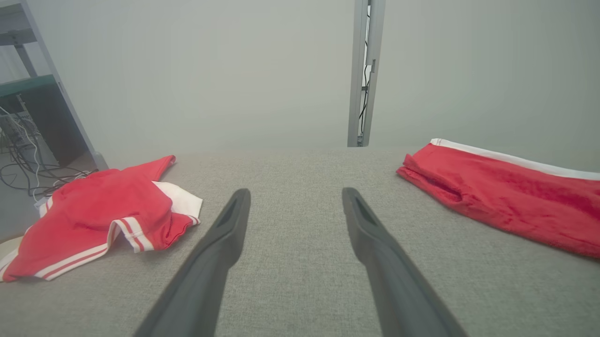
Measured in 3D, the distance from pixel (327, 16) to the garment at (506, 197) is 56.9 cm.
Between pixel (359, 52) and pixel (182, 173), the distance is 54.3 cm.
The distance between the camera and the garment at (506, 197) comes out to 24.8 cm.
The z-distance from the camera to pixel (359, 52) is 63.5 cm.
